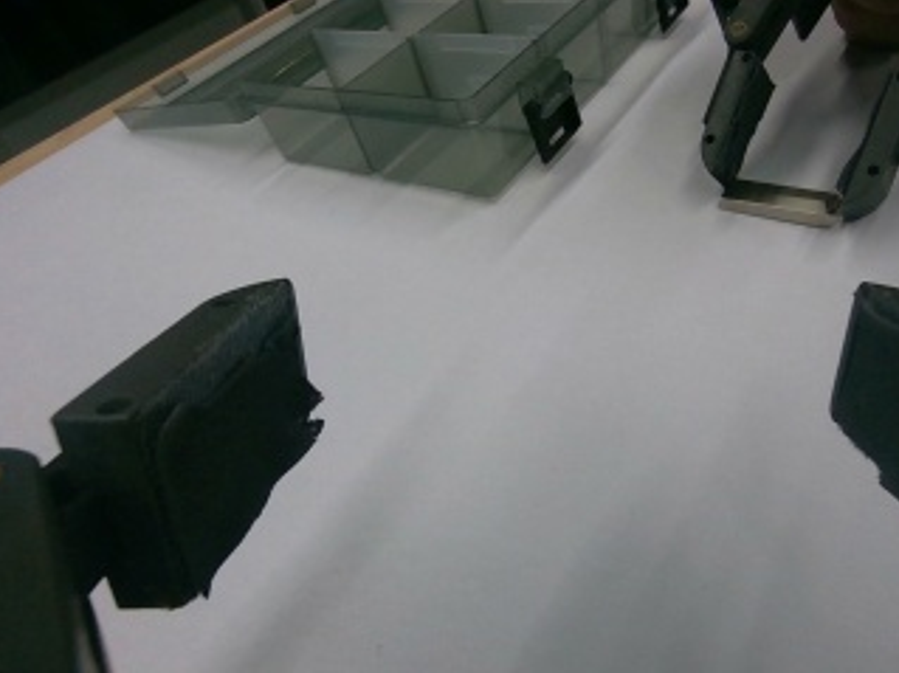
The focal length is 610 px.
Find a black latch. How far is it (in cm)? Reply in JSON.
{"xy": [553, 122], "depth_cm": 23.5}
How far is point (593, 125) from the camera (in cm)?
26.1
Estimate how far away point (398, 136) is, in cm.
23.6
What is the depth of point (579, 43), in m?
0.25
